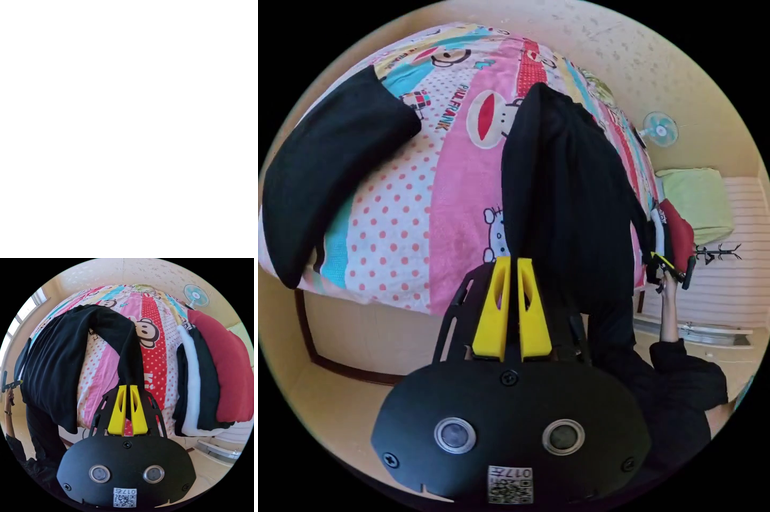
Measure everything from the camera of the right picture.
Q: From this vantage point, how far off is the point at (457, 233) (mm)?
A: 189 mm
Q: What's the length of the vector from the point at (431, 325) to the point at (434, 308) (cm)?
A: 2.8 cm
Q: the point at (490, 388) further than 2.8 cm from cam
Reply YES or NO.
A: YES
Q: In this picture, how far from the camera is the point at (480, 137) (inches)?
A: 8.3 in
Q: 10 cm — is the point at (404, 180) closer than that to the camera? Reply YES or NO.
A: NO
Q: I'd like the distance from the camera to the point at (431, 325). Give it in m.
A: 0.179 m
